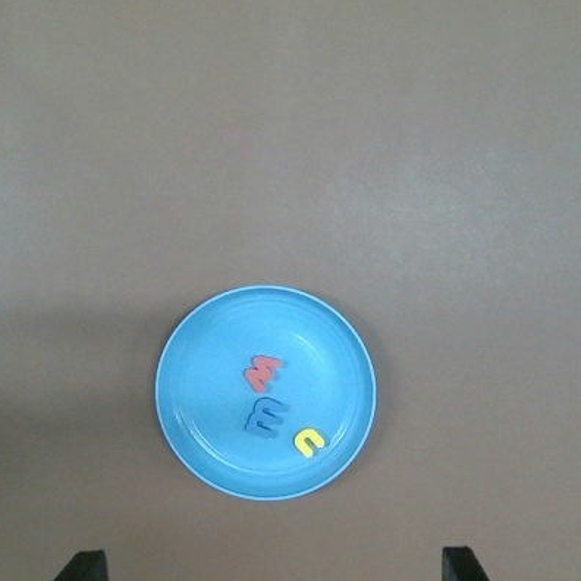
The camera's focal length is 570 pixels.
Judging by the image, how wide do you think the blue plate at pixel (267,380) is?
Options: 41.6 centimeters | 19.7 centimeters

19.7 centimeters

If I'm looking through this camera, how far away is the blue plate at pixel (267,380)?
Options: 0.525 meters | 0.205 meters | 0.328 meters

0.525 meters

